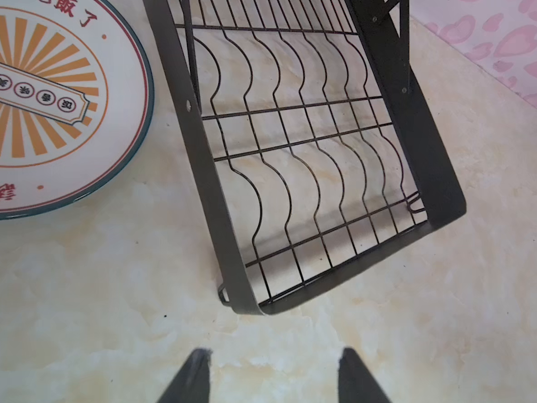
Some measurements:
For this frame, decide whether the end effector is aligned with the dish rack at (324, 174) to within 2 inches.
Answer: No
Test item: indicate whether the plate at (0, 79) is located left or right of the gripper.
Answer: Left
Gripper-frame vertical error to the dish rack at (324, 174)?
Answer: Down: 2.0 inches
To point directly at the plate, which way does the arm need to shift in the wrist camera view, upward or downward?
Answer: Up
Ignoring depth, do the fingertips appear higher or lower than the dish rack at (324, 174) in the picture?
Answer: Lower
